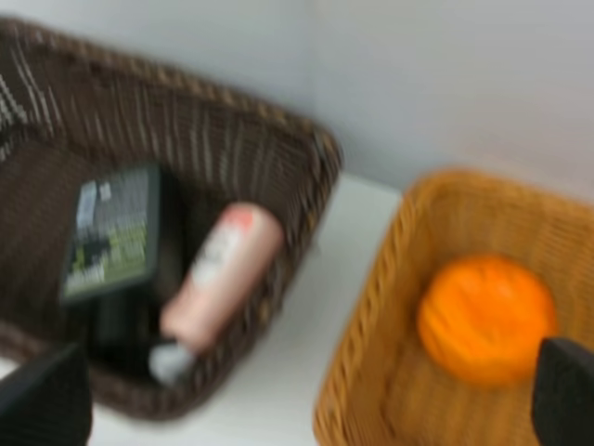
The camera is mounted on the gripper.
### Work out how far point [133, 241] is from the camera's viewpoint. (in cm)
About 35.0 cm from the camera.

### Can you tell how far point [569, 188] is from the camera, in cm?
Its depth is about 35.4 cm.

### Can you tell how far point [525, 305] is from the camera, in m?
Somewhere near 0.317 m.

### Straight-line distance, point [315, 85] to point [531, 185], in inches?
That's roughly 6.0 in.

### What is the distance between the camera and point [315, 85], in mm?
The depth is 372 mm.

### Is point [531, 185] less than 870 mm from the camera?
yes

